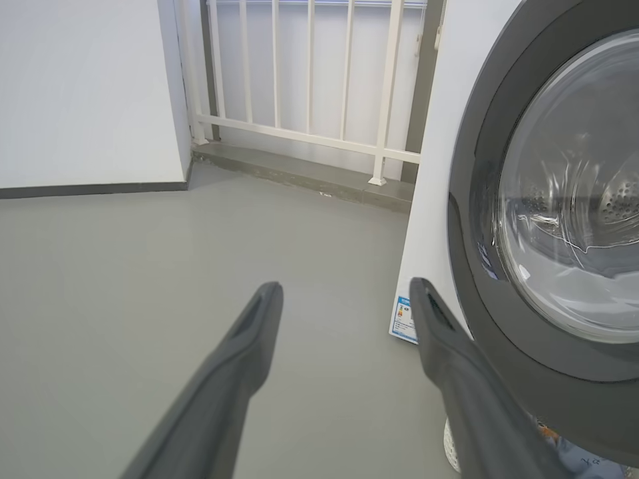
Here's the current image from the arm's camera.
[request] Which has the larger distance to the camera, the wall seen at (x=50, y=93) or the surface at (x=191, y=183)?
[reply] The surface at (x=191, y=183).
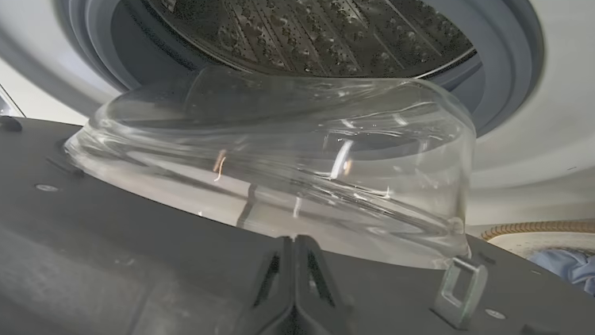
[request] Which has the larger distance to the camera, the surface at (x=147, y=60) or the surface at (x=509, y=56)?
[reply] The surface at (x=147, y=60).
